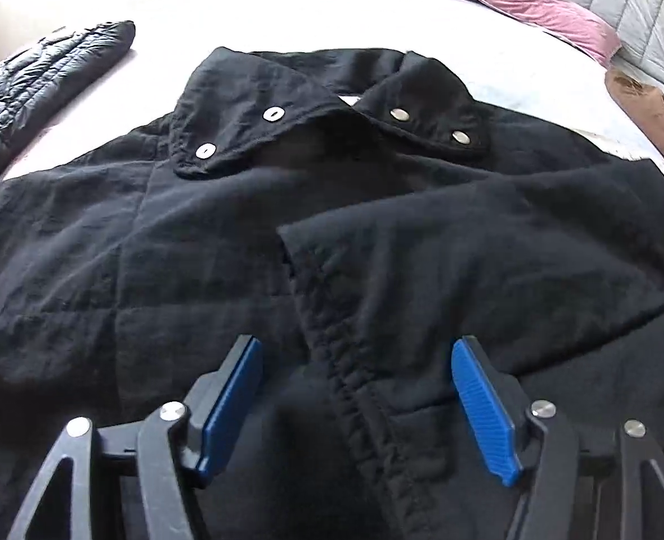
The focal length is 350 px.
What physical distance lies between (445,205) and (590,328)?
0.309ft

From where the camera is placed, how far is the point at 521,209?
15.7 centimetres

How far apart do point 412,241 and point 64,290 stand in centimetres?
17.8

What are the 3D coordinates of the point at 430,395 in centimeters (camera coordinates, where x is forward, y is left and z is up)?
(12.2, -3.7, -4.8)

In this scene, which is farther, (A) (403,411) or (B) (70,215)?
(B) (70,215)

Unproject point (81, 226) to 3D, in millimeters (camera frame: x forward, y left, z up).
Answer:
(167, 152, 24)

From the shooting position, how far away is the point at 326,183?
0.182 metres

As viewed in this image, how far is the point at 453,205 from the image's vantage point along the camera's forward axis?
15.7 cm

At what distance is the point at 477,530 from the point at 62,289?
214 millimetres

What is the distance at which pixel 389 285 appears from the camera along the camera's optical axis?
0.464 feet

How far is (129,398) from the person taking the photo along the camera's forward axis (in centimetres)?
12.0

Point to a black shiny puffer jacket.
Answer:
(17, 93)

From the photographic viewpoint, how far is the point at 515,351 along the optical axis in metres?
0.127

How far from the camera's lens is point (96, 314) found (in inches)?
5.34

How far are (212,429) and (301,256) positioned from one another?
89 mm

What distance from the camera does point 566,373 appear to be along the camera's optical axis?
0.121m

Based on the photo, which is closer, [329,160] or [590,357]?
[590,357]

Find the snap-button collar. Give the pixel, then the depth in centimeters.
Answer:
[234,119], 19.8 centimeters
